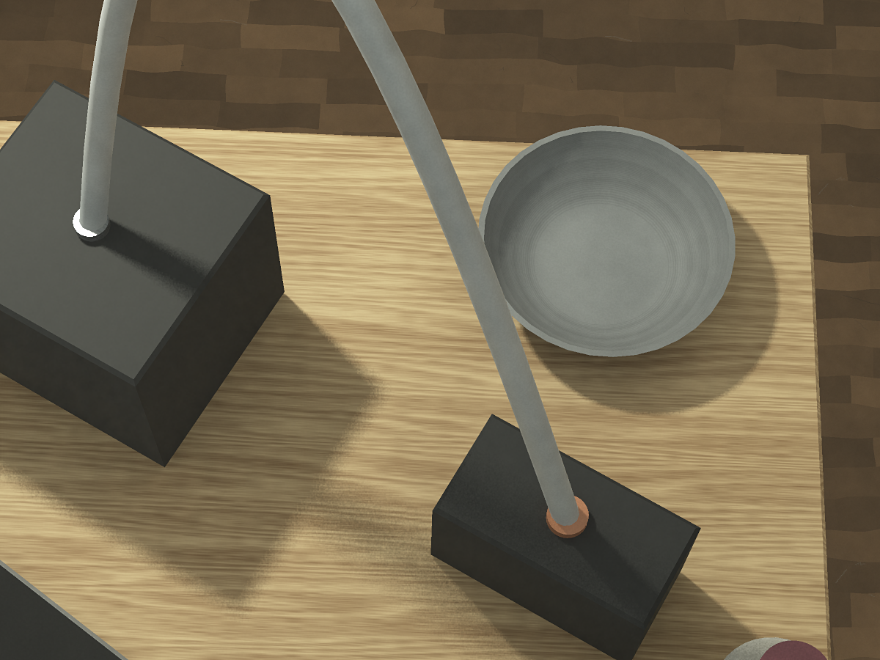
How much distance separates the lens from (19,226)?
828mm

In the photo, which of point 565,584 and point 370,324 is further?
point 370,324

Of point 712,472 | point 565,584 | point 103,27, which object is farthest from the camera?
point 712,472

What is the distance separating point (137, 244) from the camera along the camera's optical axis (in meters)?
0.82

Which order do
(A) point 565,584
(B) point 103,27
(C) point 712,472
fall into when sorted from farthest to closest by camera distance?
(C) point 712,472
(A) point 565,584
(B) point 103,27

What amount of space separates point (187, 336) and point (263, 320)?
0.322 ft

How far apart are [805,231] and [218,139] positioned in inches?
12.05

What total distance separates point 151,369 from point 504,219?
0.21m

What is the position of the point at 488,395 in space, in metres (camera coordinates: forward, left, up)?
(0.915, -0.024, -0.032)

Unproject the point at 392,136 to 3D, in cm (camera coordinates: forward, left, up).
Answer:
(179.7, 4.6, 18.7)

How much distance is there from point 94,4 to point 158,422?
1086 millimetres

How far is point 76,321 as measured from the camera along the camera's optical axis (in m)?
0.81

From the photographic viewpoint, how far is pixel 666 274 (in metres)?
0.94

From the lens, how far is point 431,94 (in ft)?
5.96

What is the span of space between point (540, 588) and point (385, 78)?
0.29 metres

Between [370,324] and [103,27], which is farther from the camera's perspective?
[370,324]

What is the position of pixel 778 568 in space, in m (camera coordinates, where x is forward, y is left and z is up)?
(0.882, -0.160, -0.113)

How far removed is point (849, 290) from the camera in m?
1.74

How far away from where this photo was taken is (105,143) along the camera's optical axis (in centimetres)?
77.8

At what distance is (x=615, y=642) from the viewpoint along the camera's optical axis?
2.750 feet

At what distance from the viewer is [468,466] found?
826 millimetres

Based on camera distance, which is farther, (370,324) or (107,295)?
(370,324)

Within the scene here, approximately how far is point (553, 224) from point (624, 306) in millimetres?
57
